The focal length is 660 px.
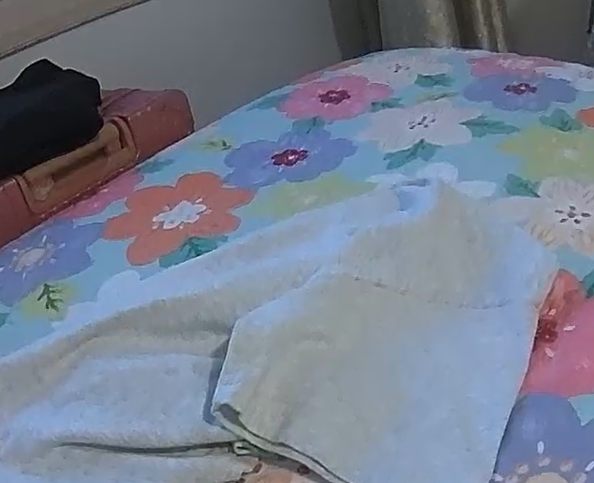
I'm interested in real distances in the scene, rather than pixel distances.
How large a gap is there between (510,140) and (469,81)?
0.714 ft

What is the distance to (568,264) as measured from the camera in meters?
0.512

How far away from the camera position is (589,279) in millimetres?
490

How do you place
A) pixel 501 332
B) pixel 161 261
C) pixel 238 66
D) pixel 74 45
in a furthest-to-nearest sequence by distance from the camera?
pixel 238 66, pixel 74 45, pixel 161 261, pixel 501 332

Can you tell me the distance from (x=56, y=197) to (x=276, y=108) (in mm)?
328

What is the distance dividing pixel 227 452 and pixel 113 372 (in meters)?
0.100

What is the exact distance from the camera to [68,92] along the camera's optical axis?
0.894m

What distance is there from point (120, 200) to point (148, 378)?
15.42 inches

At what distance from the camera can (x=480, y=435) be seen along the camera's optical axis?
0.379 meters

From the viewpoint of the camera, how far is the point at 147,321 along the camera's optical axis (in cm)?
46.9

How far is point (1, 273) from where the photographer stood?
2.292 ft

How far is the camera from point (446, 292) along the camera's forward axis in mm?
496

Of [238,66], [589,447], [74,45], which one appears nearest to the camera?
[589,447]

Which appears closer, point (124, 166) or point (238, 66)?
point (124, 166)

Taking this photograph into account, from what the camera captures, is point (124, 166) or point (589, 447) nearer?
point (589, 447)

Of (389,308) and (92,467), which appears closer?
(92,467)

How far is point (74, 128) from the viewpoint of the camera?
2.853 ft

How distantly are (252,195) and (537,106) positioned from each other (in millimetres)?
374

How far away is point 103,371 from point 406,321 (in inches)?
8.42

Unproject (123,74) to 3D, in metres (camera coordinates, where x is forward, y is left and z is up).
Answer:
(1.205, 0.314, 0.317)

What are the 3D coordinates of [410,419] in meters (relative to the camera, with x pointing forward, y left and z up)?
(0.399, -0.070, -0.107)

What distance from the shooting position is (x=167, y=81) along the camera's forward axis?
1275 mm

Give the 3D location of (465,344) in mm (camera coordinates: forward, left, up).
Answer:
(449, -115, -68)
